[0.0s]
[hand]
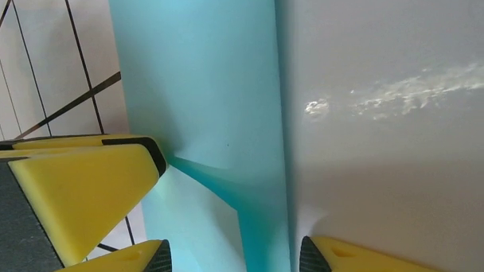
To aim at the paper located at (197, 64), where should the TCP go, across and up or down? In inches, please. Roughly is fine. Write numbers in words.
one inch to the left, two inches up
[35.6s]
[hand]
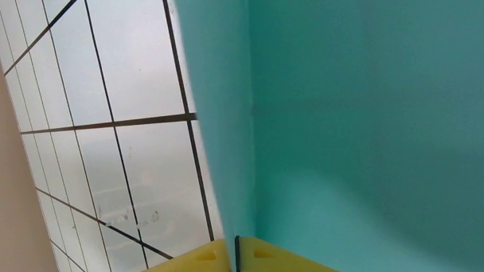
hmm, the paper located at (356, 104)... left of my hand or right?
right
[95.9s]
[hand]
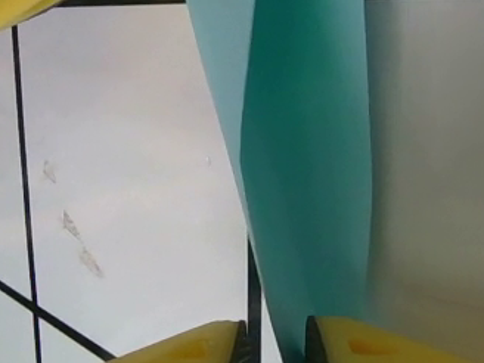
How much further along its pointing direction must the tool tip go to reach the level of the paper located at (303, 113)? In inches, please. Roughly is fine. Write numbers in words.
one inch
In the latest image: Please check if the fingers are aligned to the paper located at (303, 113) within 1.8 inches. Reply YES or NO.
YES
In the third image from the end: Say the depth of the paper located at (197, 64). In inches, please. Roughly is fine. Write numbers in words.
four inches
